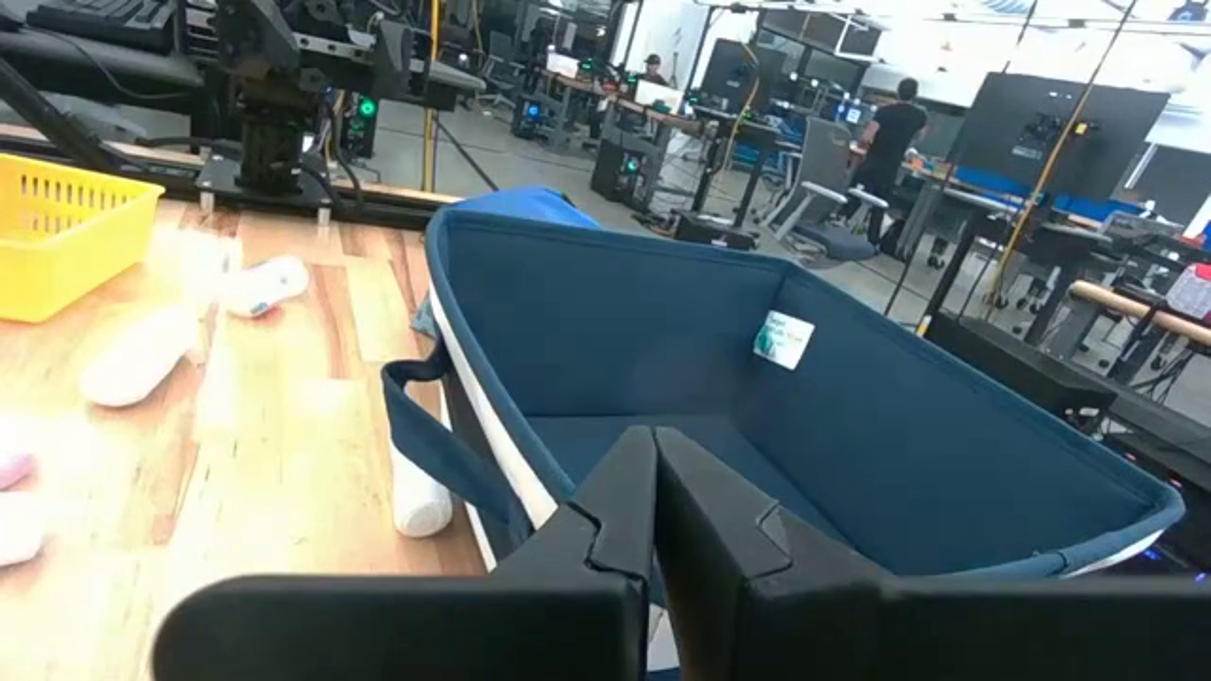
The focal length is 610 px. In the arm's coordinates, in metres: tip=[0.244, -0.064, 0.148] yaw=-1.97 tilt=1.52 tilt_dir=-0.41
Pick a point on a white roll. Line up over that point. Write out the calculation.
White roll: pixel (422, 507)
Spot straight below the gripper: below the picture
Offset right in the picture ≈ -0.058 m
Offset up in the picture ≈ 0.143 m
Picture right, in the arm's axes = (cos(yaw), sin(yaw)) = (cos(-1.97), sin(-1.97)) = (-0.389, -0.921)
Picture up, in the arm's axes = (-sin(yaw), cos(yaw)) = (0.921, -0.389)
Move = offset right · picture right + offset up · picture up = -0.058 · (-0.389, -0.921) + 0.143 · (0.921, -0.389) = (0.154, -0.002) m
Goal = tip + move = (0.244, -0.064) + (0.154, -0.002) = (0.398, -0.066) m
Length of the move = √(0.154² + (-0.002)²) = 0.154 m
Lined up already (within 0.02 m)? 0.154 ≥ 0.02, so no
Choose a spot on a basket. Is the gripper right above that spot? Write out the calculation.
Basket: pixel (52, 265)
Spot straight below the gripper: below the picture
Offset right in the picture ≈ -0.308 m
Offset up in the picture ≈ 0.246 m
Picture right, in the arm's axes = (cos(yaw), sin(yaw)) = (cos(-1.97), sin(-1.97)) = (-0.389, -0.921)
Picture up, in the arm's axes = (-sin(yaw), cos(yaw)) = (0.921, -0.389)
Move = offset right · picture right + offset up · picture up = -0.308 · (-0.389, -0.921) + 0.246 · (0.921, -0.389) = (0.346, 0.188) m
Goal = tip + move = (0.244, -0.064) + (0.346, 0.188) = (0.590, 0.124) m
Length of the move = √(0.346² + 0.188²) = 0.394 m
Lined up (within 0.02 m)? 0.394 ≥ 0.02, so no
